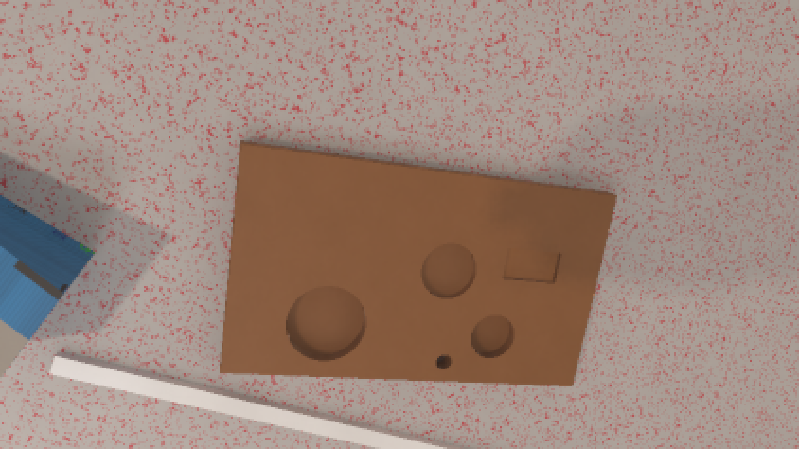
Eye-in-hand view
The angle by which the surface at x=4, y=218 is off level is 90 degrees.
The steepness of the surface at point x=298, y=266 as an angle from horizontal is 0 degrees.
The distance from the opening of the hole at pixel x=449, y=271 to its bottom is 4 millimetres.
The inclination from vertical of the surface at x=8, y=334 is 71 degrees.
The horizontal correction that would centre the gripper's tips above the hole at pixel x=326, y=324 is 36 millimetres.
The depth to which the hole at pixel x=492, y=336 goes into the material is 7 millimetres.
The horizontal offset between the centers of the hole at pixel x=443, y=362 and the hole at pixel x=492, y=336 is 26 millimetres.
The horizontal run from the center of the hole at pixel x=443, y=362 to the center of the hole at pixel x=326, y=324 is 59 millimetres.
